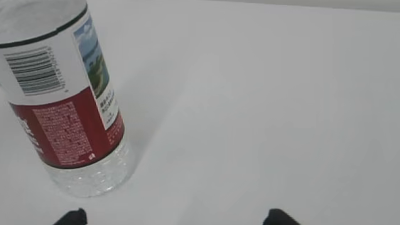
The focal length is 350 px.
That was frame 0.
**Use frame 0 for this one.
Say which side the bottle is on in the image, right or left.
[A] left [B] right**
A

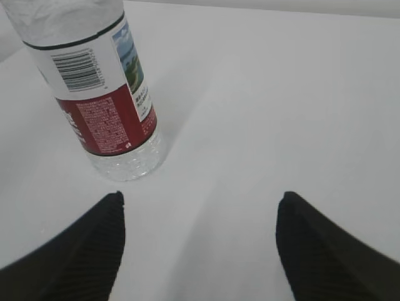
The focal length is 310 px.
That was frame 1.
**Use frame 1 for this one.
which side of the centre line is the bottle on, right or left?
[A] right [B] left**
B

